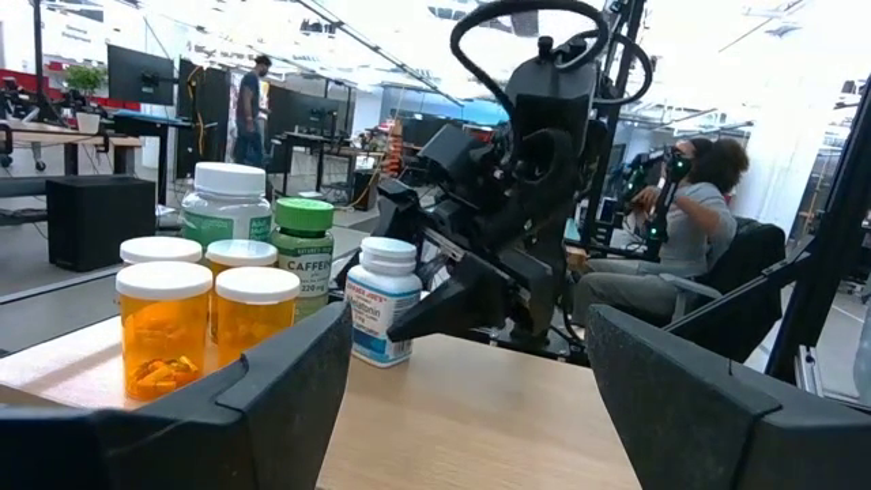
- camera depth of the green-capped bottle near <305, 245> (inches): 13.1
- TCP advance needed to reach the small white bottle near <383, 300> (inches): 6.9
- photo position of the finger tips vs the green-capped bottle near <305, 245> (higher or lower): lower
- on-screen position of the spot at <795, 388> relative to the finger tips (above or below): below
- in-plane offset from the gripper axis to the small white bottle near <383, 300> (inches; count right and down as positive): [-1.9, 3.2]
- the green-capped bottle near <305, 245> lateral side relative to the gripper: left
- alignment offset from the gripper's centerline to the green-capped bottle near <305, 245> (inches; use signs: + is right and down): [-4.4, 2.2]
